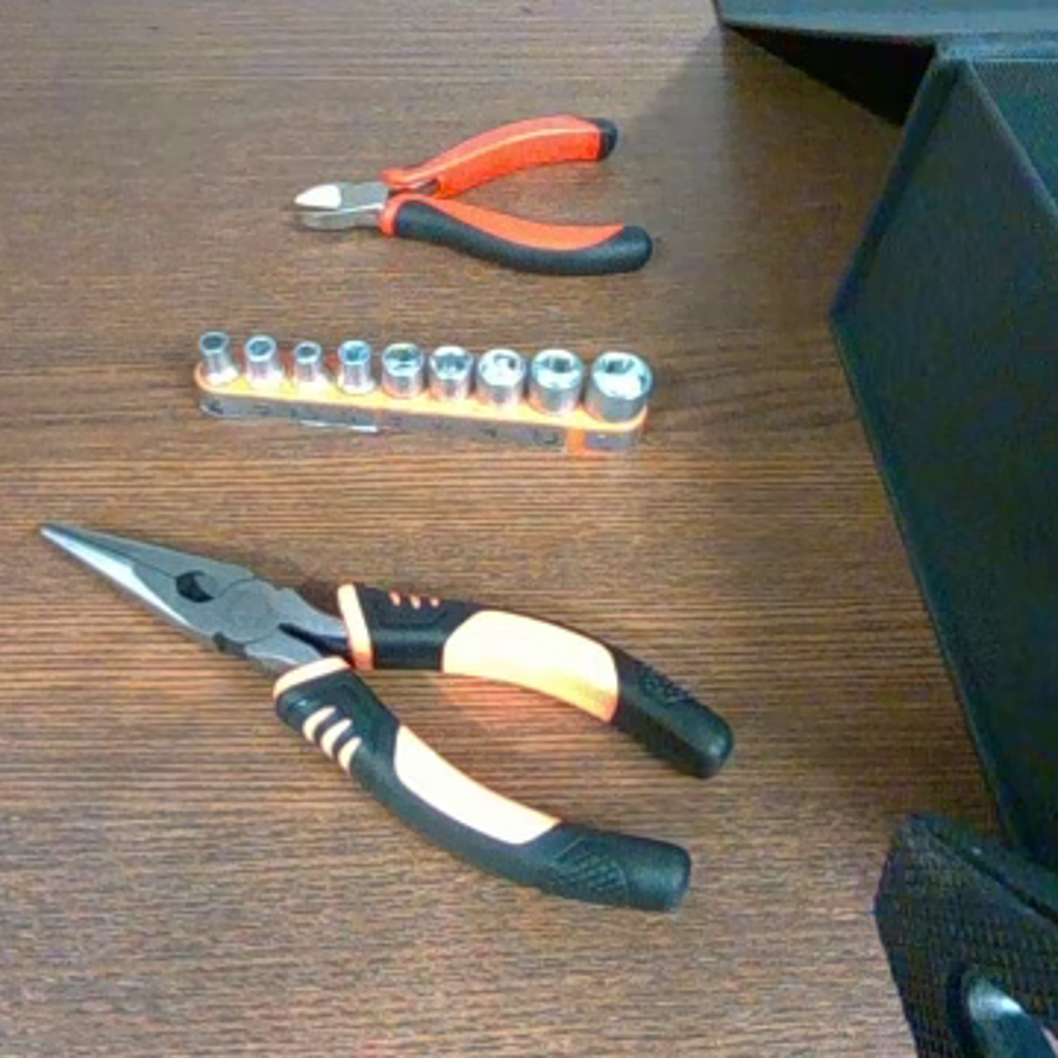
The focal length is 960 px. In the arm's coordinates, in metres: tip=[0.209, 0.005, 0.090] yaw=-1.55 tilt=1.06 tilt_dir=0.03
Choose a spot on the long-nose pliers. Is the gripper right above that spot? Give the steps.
Long-nose pliers: at (533, 659)
Where the gripper would land: (439, 1018)
Error right in the image ≈ 0.020 m
Error up in the image ≈ 0.069 m
Image right, in the arm's axes = (cos(yaw), sin(yaw)) = (cos(-1.55), sin(-1.55)) = (0.021, -1.000)
Image up, in the arm's axes = (-sin(yaw), cos(yaw)) = (1.000, 0.021)
Move = error right × image right + error up × image up = 0.020 × (0.021, -1.000) + 0.069 × (1.000, 0.021) = (0.069, -0.019) m
New position = tip + move = (0.209, 0.005) + (0.069, -0.019) = (0.278, -0.014) m
Distance to move = √(0.069² + (-0.019)²) = 0.072 m
Lined up (within 0.02 m)? 0.072 ≥ 0.02, so no
